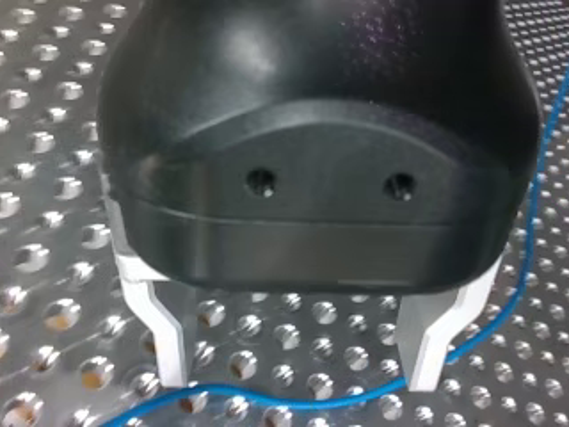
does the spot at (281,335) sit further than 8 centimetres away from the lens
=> yep
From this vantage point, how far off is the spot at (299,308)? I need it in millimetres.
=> approx. 190 millimetres
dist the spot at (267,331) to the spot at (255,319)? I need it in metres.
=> approx. 0.006 metres
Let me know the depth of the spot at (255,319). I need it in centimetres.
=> approx. 18.2 centimetres
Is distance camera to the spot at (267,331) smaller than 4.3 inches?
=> nope
